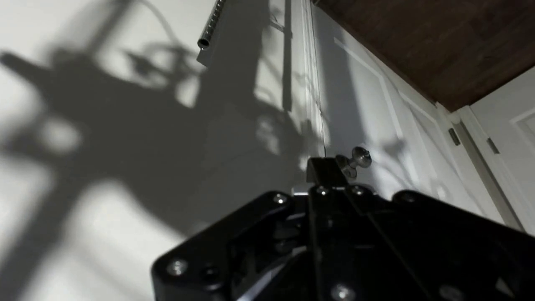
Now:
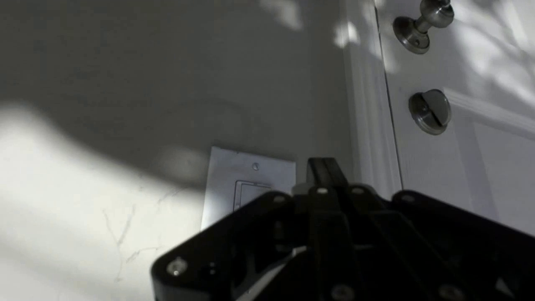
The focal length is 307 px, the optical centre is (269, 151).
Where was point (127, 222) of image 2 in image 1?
hidden
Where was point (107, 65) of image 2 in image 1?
[167, 162]
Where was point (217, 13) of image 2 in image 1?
[231, 138]
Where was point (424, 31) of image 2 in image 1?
[354, 167]
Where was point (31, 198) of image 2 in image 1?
[119, 241]
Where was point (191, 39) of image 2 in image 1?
[215, 152]
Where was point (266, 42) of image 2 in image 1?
[259, 160]
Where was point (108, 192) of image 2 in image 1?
[162, 244]
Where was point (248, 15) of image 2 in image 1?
[249, 141]
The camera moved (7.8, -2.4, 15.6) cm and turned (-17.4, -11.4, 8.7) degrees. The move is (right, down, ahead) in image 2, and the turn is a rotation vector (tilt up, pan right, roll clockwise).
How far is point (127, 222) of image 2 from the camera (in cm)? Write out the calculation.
Match in image 1: hidden, so can't triangulate
Estimated depth ≈ 22.2 cm
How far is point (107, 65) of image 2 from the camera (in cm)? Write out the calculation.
Match in image 1: (167, 162)
Lens distortion: small
Without the rotation = (167, 162) rotated by (17.4, 11.4, -8.7) degrees = (225, 79)
Disparity in x = 225 - 107 = 118 px
Pixels from centre = 225 - 269 = -44 px
Depth = (focal length · move right - pixels from centre · move ahead) / disparity = (307 · 7.8 - (-44) · 15.6) / 118 = (2394.6 - (-686.4)) / 118 = 3081 / 118 = 26.1 cm
